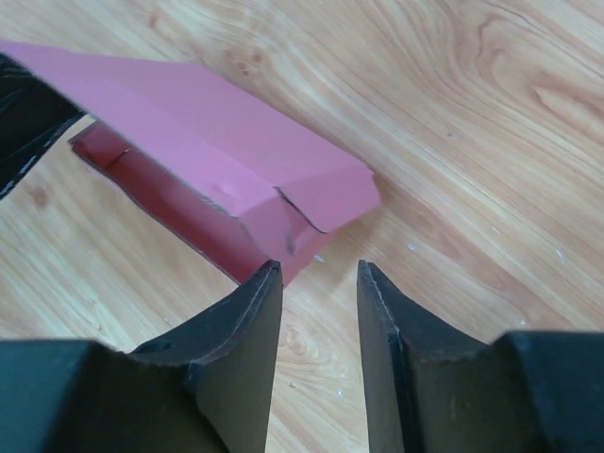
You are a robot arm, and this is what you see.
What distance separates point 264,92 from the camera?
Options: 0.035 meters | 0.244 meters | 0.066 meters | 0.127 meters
0.244 meters
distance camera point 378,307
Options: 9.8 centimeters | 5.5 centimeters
9.8 centimeters
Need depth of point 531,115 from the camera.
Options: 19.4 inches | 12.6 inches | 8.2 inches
8.2 inches
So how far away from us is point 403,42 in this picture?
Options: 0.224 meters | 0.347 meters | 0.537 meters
0.224 meters
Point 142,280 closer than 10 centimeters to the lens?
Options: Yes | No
No
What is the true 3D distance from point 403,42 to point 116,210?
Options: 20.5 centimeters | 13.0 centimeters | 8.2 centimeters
20.5 centimeters
